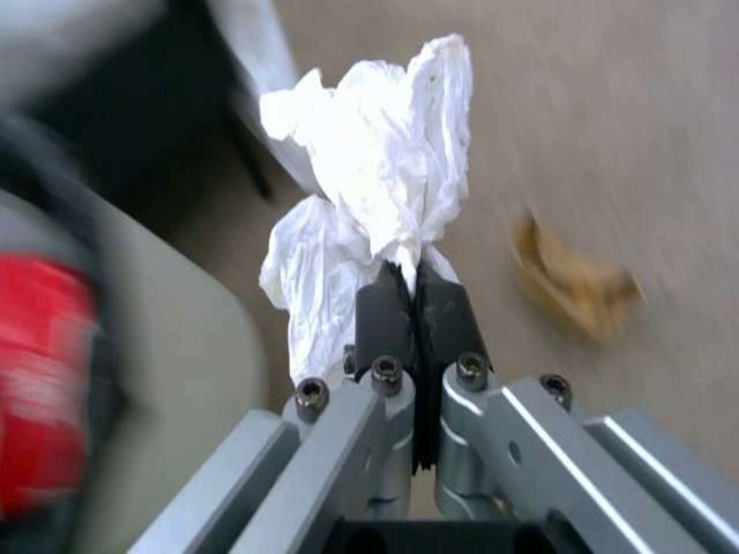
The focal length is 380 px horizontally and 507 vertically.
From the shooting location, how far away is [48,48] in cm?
38.8

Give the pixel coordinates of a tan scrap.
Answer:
(578,285)

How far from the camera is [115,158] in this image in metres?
0.498

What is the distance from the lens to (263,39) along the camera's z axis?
0.552m

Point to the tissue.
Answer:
[376,177]

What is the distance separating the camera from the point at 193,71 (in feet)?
1.691
